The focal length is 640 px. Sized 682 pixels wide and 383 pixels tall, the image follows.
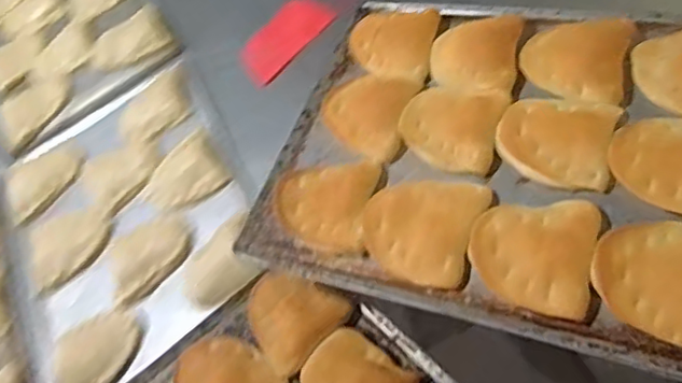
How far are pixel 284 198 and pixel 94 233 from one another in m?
0.471

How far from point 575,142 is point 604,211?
0.209 ft

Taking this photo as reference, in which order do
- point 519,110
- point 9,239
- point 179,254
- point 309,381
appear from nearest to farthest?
point 519,110 < point 309,381 < point 179,254 < point 9,239

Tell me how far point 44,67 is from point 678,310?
42.69 inches

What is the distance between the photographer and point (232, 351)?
646 millimetres

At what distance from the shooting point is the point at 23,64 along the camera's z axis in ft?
3.886

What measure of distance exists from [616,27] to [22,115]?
3.175 ft

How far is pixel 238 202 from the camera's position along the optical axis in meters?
0.899

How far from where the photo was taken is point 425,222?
1.790 feet

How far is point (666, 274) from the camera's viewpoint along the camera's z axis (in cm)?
44.9

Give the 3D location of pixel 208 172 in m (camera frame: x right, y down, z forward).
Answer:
(-0.183, -0.030, 0.935)

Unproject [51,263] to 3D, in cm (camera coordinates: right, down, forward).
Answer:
(-40.0, 9.6, 96.7)

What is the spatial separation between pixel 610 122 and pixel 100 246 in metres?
0.718

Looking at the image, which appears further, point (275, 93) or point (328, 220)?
point (275, 93)

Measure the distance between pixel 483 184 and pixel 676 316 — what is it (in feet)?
0.636

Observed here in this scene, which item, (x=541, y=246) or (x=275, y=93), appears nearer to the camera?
(x=541, y=246)

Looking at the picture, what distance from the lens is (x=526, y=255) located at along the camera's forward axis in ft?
1.626

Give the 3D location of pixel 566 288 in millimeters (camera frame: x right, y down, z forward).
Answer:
(171, 73, 475)

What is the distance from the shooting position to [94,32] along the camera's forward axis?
1.153 metres

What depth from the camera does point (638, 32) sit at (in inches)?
22.12

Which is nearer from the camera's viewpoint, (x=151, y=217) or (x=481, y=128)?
(x=481, y=128)

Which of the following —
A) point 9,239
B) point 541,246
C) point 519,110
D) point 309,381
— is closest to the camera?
point 541,246

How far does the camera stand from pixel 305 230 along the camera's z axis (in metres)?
0.599
